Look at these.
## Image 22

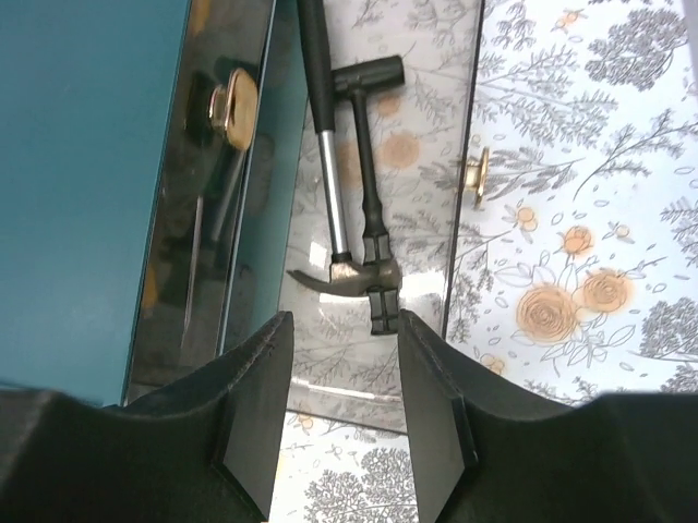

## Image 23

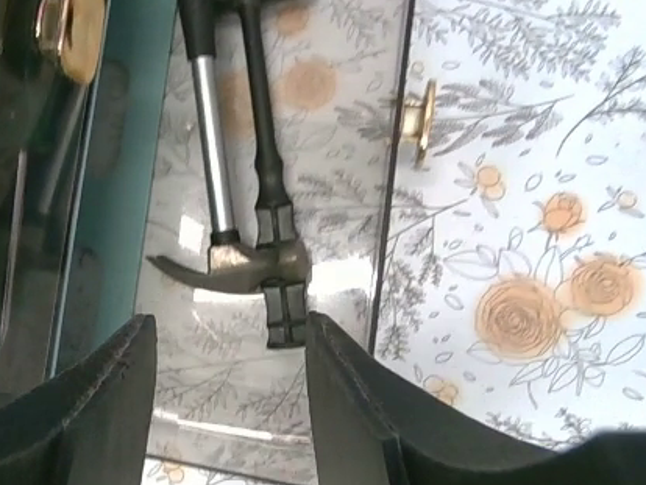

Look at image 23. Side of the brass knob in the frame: left.
